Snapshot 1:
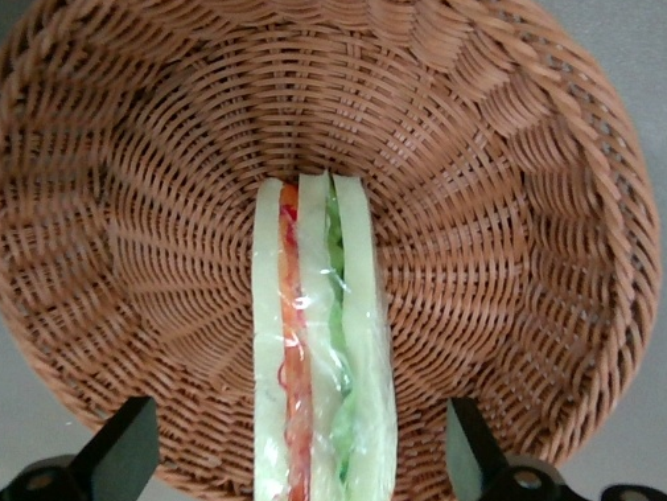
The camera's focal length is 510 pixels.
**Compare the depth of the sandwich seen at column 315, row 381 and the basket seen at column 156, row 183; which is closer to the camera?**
The sandwich

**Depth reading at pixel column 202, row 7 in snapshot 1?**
About 7.7 inches

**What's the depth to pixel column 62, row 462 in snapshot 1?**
About 4.6 inches

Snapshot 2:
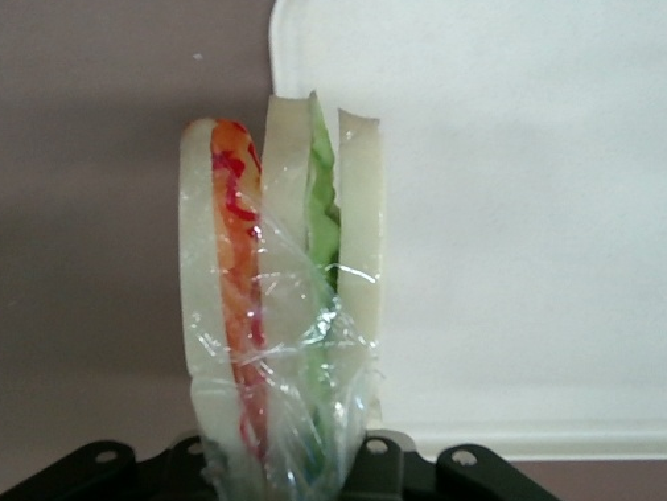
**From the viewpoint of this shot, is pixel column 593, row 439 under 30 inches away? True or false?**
True

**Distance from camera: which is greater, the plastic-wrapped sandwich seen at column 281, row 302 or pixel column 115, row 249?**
Pixel column 115, row 249

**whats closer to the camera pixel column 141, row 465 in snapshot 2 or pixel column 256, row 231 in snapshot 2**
Pixel column 141, row 465 in snapshot 2

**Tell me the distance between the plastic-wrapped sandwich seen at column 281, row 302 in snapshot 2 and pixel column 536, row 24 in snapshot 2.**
About 7.1 inches

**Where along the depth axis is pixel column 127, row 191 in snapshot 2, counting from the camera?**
About 10.5 inches

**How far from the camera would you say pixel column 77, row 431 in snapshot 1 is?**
About 14.6 inches

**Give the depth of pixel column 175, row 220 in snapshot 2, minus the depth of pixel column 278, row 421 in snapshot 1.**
3.2 inches

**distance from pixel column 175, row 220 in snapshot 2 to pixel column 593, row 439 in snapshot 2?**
About 10.7 inches

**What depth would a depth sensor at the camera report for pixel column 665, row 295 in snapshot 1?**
About 9.7 inches

